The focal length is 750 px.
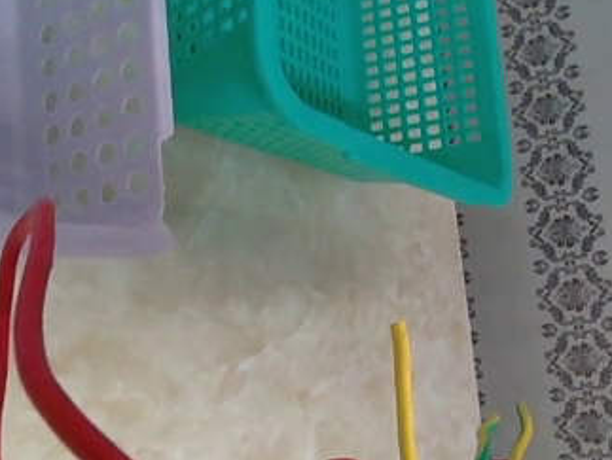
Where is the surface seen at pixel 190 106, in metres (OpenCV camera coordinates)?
(-0.056, -0.060, 0.365)

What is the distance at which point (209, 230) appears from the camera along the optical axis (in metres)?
0.406

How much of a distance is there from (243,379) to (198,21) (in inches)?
7.40

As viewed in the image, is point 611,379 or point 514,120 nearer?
point 611,379

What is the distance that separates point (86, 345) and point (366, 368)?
0.229 meters

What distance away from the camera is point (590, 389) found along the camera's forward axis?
26.04 inches

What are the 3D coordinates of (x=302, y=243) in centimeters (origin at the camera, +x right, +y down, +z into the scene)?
(-0.2, 0.8, 47.2)

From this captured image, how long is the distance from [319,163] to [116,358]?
185 mm

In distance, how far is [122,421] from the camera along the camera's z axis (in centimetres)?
33.8

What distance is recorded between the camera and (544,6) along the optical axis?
2.356 ft

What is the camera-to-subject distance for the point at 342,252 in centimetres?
50.7

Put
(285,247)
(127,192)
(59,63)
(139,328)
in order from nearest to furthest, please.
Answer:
(127,192), (59,63), (139,328), (285,247)

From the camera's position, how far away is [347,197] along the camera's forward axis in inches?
20.60

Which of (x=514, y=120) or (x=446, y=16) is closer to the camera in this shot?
(x=446, y=16)

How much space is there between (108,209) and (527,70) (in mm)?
548

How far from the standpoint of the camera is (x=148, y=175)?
274 mm

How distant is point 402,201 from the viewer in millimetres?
589

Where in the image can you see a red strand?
(25, 330)
